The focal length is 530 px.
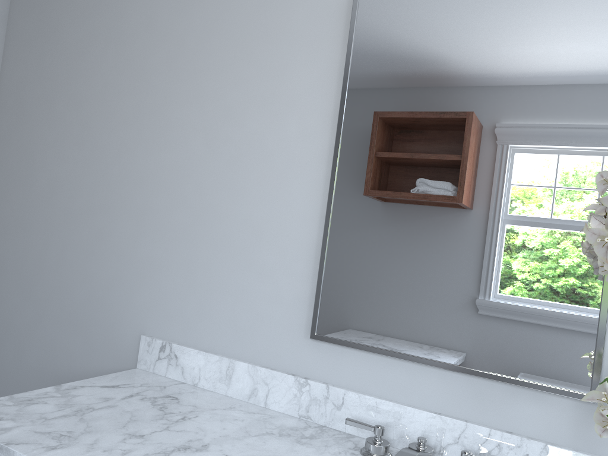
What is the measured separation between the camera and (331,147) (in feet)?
4.89

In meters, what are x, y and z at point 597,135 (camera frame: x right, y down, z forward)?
(0.65, -0.21, 1.17)

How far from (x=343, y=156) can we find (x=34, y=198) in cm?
133

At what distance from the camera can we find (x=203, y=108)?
5.62ft

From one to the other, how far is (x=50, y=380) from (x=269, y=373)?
0.96 metres

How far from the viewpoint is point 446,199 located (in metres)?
1.31

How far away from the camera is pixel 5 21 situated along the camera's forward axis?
2232mm

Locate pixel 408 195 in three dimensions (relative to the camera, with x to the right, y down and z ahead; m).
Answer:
(0.27, -0.08, 1.35)

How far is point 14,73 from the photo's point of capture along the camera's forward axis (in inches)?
86.1

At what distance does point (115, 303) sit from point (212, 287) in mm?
419

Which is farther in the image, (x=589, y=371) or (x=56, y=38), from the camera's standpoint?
(x=56, y=38)

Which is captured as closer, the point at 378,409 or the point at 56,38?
the point at 378,409

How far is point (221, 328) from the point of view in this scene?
1.61m

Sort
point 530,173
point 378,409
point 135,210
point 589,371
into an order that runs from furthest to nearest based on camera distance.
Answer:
point 135,210
point 378,409
point 530,173
point 589,371

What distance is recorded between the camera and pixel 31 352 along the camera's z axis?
6.58ft

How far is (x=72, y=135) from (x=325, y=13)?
108 centimetres

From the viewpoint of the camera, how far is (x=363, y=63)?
56.6 inches

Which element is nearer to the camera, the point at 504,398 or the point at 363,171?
the point at 504,398

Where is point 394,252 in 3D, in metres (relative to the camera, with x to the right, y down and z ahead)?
(0.23, 0.06, 1.36)

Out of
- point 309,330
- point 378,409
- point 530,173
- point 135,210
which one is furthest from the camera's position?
point 135,210

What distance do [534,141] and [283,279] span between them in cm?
75

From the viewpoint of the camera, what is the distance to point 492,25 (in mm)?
1287

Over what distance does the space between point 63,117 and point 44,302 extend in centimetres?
71
